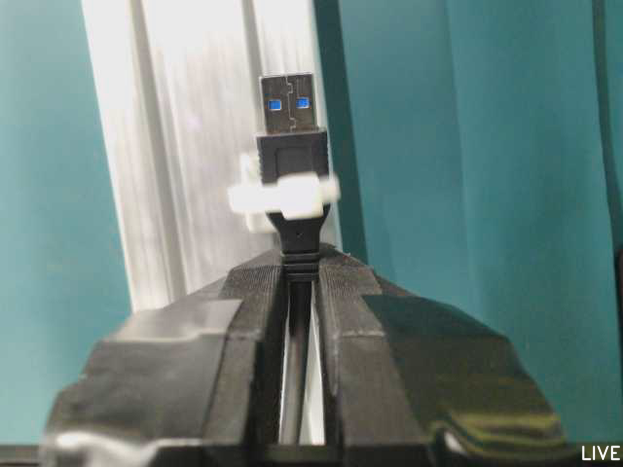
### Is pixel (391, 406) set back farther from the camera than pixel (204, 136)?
no

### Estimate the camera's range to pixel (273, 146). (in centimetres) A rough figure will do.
13

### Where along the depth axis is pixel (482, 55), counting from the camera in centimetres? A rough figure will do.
20

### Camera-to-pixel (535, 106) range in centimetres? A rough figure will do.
20

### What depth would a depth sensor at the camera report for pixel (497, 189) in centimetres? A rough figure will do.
20

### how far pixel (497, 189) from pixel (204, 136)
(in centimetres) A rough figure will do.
9

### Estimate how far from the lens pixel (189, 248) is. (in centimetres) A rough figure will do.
19

